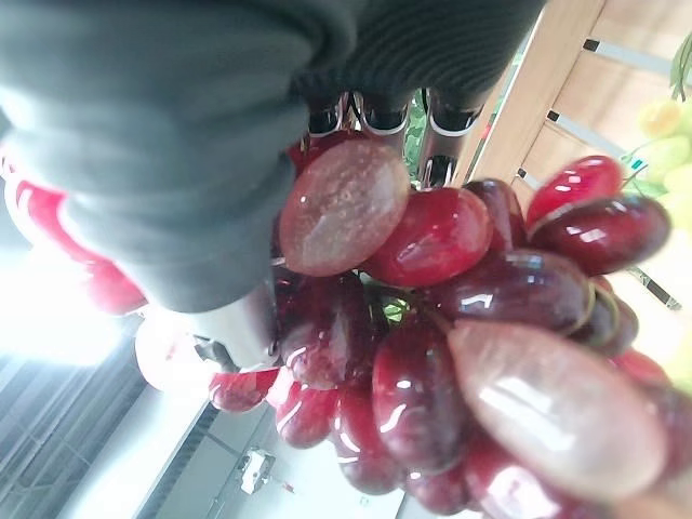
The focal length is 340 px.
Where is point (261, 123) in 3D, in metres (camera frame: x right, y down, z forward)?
(-0.010, -0.022, 0.049)

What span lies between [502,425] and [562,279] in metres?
0.034

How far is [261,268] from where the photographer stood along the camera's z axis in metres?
0.067

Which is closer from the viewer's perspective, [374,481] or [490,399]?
[490,399]

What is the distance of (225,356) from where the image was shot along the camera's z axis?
7.7 centimetres

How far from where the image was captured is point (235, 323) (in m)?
0.070

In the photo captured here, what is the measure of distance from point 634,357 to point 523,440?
50 millimetres

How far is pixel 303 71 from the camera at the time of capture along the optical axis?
57mm

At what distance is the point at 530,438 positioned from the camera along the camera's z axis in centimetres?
6.7

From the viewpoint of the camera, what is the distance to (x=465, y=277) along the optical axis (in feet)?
0.266

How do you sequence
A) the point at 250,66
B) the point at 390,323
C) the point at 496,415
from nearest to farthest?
the point at 250,66, the point at 496,415, the point at 390,323

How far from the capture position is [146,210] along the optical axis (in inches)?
1.88

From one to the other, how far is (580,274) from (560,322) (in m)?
0.012

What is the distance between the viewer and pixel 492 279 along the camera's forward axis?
78mm

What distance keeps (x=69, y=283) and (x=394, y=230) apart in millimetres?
86

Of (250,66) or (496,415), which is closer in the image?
(250,66)

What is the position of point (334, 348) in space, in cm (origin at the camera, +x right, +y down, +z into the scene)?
(0.1, 1.7, 8.2)

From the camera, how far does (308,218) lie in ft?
0.247

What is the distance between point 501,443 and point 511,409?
1.0 cm

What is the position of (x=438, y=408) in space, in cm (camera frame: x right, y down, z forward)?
(2.4, 2.9, 7.4)

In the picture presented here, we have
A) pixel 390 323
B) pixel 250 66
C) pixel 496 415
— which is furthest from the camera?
pixel 390 323

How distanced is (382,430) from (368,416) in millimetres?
13

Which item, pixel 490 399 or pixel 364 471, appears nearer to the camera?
pixel 490 399
